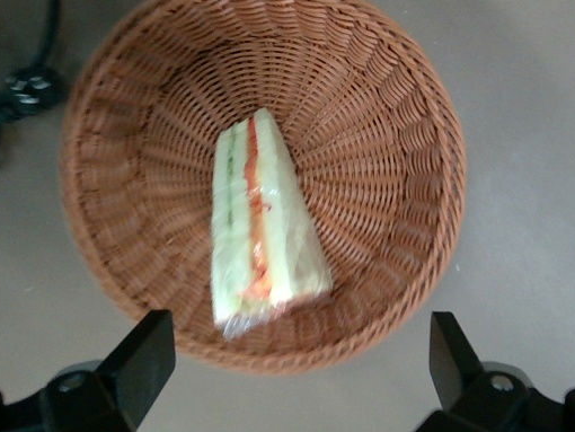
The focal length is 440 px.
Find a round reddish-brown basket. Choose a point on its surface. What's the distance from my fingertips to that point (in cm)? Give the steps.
Where the fingertips would meet: pixel (305, 317), depth ≈ 16.3 cm
Round reddish-brown basket: pixel (230, 44), depth ≈ 34.0 cm
Forward = object depth - fingertip depth = 34.0 - 16.3 = 17.7 cm
Right of the fingertips ≈ -7.2 cm
Down from the fingertips ≈ -15.6 cm
Distance = √(forward² + right² + down²) = √(17.7² + (-7.2)² + (-15.6)²) = 24.7 cm
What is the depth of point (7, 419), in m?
0.099
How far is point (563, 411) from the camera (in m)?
0.099
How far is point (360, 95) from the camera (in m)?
0.339
